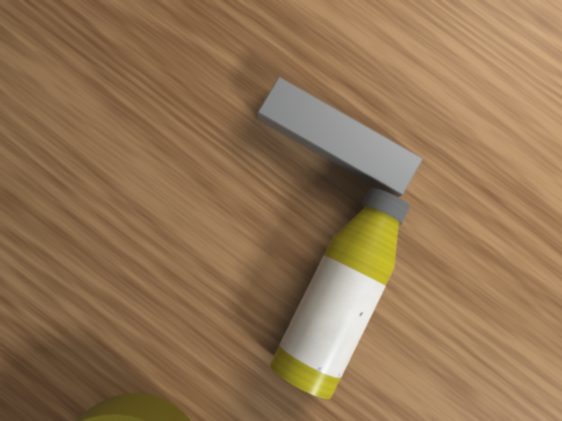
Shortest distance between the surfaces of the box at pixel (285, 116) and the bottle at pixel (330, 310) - 0.005 meters
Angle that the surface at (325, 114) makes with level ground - 0 deg
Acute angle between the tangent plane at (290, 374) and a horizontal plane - 27 deg
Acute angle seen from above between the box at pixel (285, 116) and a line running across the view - 30 deg
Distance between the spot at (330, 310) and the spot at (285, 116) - 0.134 meters
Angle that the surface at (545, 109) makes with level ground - 0 deg
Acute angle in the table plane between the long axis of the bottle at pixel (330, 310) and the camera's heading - 26 deg
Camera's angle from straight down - 4 deg
